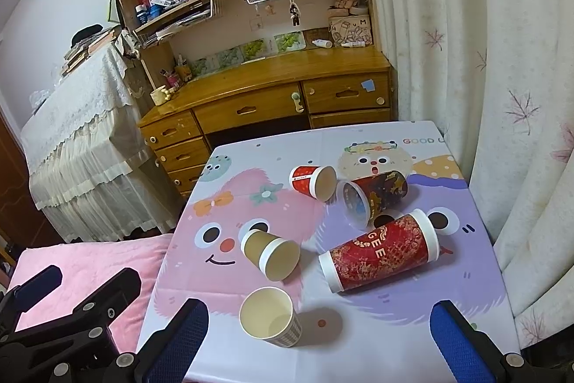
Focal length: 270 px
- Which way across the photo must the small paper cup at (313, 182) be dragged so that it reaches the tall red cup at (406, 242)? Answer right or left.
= right
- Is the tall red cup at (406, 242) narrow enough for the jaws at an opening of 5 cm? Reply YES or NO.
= NO.
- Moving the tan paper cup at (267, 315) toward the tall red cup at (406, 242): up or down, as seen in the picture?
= up
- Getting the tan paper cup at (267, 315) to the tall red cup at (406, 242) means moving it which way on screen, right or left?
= right
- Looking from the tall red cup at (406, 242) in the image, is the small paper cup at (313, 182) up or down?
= up
